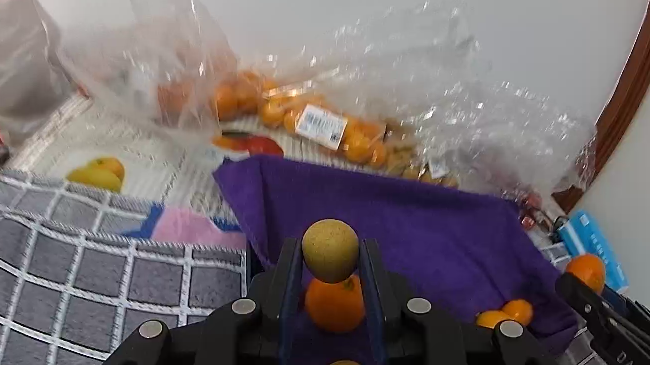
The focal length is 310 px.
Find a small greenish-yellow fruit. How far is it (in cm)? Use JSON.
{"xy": [330, 243], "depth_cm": 11.1}
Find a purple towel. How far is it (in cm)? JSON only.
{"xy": [463, 252], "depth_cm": 30.2}
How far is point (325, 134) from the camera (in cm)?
35.5
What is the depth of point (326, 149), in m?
0.358
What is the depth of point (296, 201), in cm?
26.3
